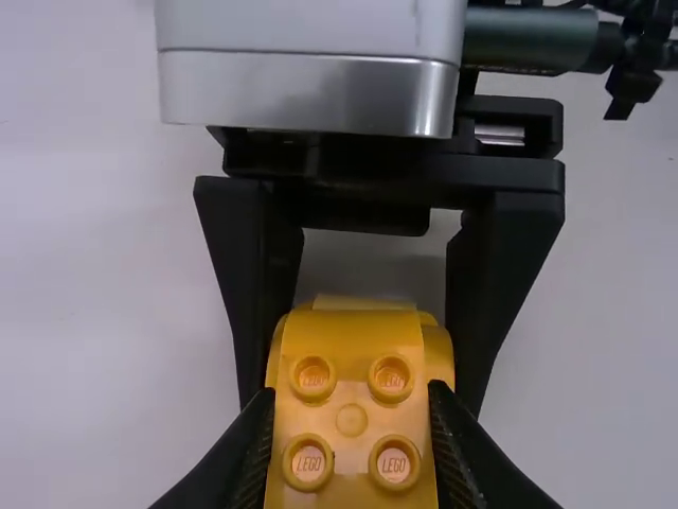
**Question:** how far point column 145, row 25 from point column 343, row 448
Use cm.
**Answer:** Around 35.4cm

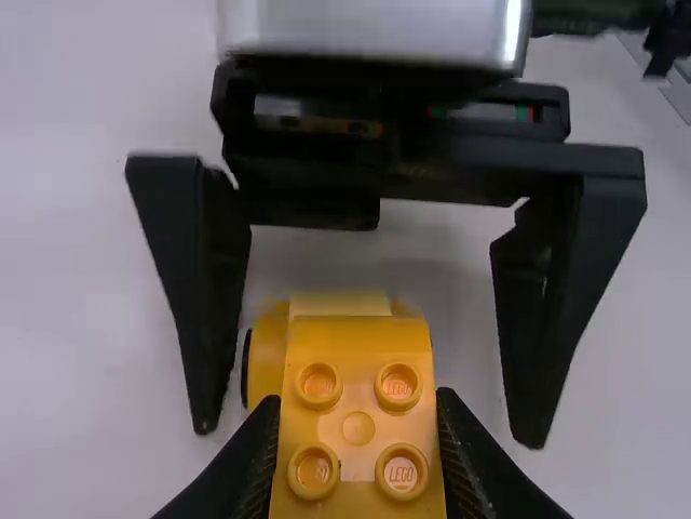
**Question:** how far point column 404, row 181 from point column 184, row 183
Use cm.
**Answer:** Around 6.2cm

